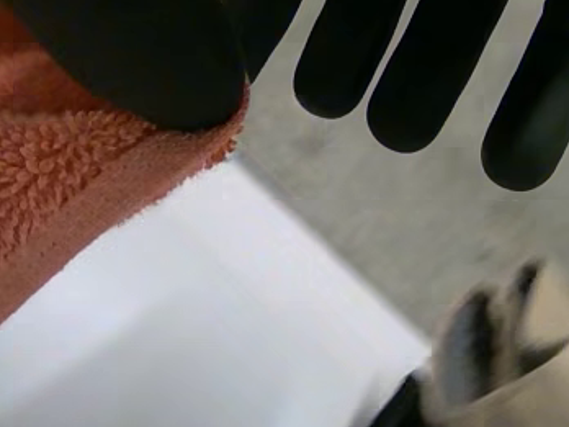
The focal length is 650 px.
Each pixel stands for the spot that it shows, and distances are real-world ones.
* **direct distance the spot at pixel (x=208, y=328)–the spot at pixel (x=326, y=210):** 26 centimeters
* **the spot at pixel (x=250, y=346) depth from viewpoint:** 46 centimeters
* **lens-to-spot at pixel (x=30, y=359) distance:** 33 centimeters
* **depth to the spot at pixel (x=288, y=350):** 48 centimeters
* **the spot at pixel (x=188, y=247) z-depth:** 50 centimeters
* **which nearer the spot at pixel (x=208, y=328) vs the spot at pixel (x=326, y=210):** The spot at pixel (x=208, y=328)
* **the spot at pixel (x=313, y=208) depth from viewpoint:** 67 centimeters
